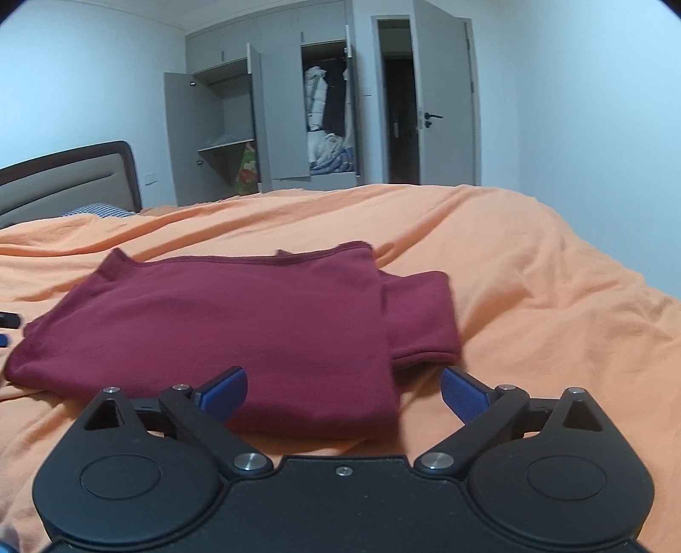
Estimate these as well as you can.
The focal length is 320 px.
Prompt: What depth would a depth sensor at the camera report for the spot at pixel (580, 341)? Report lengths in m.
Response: Approximately 0.19 m

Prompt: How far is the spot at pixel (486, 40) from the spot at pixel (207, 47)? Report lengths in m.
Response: Approximately 2.64 m

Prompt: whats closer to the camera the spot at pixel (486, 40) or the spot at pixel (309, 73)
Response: The spot at pixel (486, 40)

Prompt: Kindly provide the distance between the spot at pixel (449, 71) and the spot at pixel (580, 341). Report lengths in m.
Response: Approximately 2.59 m

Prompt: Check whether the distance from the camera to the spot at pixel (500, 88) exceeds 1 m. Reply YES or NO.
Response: YES

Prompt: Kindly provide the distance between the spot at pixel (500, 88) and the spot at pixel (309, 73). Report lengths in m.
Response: Approximately 1.75 m

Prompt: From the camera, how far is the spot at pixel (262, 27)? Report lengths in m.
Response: Approximately 2.12 m

